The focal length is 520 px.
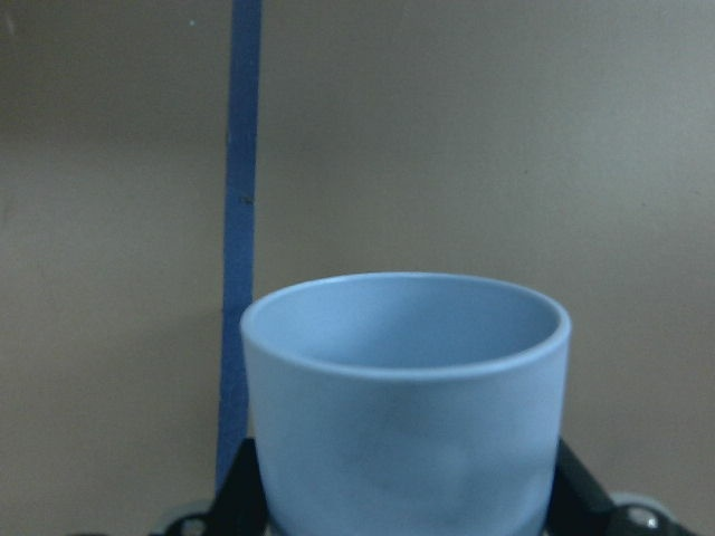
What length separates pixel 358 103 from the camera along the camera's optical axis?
185 millimetres

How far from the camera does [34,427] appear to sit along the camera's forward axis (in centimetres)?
16.8

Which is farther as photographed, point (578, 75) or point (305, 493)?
point (578, 75)

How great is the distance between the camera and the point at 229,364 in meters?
0.179

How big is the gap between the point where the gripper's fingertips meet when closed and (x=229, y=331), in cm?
7.0

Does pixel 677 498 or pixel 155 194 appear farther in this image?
pixel 677 498

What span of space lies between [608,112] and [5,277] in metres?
0.224

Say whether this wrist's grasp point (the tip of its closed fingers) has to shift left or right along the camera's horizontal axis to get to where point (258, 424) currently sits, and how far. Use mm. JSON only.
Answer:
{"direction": "left", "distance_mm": 40}

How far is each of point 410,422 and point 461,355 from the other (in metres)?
0.066

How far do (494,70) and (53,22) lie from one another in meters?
0.152

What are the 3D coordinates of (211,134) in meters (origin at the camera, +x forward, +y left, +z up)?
(0.176, 0.050, 0.046)

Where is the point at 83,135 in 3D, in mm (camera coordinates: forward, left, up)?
(168, 90, 44)

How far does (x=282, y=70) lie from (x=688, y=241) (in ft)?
0.571

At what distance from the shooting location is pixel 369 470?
0.399 feet

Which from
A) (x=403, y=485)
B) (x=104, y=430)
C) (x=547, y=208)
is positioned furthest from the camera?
(x=547, y=208)

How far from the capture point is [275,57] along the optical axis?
0.179m

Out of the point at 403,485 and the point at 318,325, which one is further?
the point at 318,325

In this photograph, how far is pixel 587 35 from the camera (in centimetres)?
20.0

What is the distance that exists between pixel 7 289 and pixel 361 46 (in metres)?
0.144

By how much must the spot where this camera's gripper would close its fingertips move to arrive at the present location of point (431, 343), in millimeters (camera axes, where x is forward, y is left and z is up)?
(20, -13, 32)

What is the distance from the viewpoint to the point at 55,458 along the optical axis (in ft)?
0.556

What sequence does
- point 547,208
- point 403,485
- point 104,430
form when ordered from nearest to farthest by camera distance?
point 403,485 < point 104,430 < point 547,208

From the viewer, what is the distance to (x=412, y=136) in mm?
189

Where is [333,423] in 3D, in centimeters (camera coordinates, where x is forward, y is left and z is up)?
(12.1, 0.6, -3.6)

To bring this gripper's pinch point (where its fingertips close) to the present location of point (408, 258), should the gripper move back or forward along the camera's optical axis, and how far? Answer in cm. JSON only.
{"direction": "forward", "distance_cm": 2.9}

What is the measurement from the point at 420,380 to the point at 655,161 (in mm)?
151

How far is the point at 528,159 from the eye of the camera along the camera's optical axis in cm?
19.7
